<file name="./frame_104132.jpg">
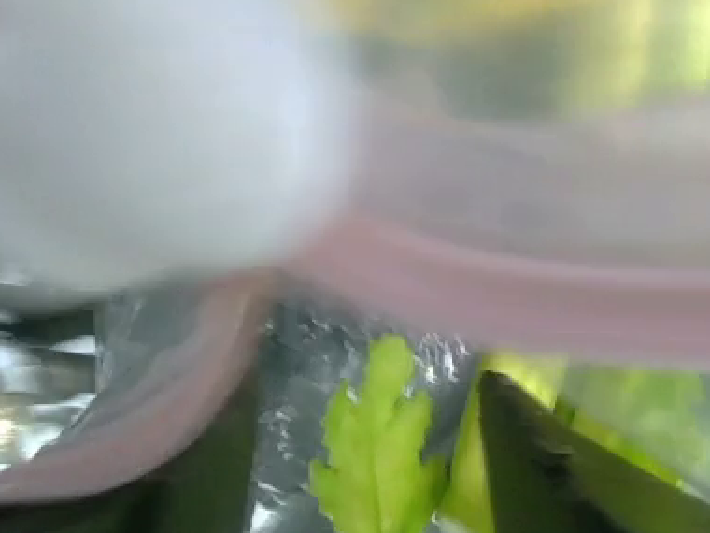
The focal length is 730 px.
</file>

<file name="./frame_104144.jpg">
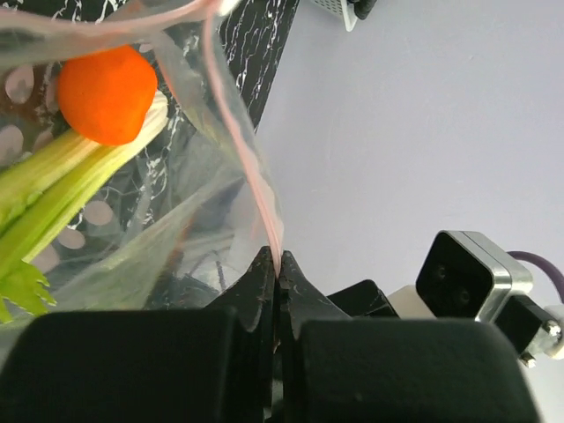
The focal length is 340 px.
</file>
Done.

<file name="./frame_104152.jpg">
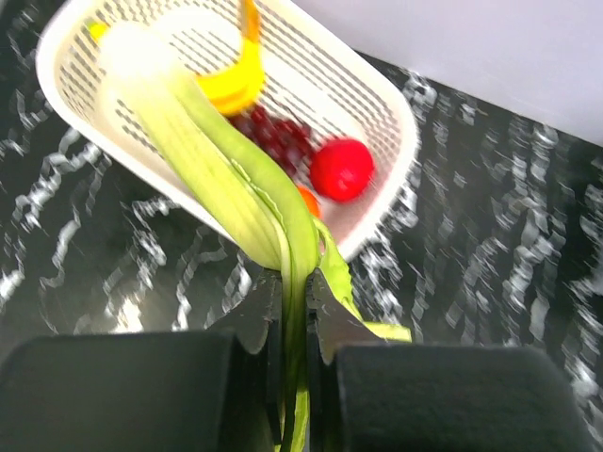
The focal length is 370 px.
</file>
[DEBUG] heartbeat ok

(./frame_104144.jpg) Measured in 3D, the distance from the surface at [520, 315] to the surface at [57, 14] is 36.4 cm.
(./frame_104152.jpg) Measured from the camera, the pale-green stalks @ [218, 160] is 14.9 cm away.
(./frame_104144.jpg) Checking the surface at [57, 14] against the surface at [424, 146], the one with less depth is the surface at [57, 14].
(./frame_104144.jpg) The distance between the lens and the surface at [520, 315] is 14.3 cm.
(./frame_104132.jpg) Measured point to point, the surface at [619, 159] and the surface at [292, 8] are 11.4 cm apart.
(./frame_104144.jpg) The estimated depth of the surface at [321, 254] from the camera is 72.6 cm.
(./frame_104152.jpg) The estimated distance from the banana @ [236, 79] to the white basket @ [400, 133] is 19.0 cm.
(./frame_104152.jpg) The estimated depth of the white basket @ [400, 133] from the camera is 41.0 cm.
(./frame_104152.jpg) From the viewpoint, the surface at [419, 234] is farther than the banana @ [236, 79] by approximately 8.9 cm.
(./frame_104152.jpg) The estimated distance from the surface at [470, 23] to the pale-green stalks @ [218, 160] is 40.7 cm.
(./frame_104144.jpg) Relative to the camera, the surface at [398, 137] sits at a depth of 66.3 cm.
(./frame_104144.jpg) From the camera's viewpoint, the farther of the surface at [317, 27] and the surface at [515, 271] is the surface at [317, 27].
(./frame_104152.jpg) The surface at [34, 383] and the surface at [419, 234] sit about 48.6 cm from each other.
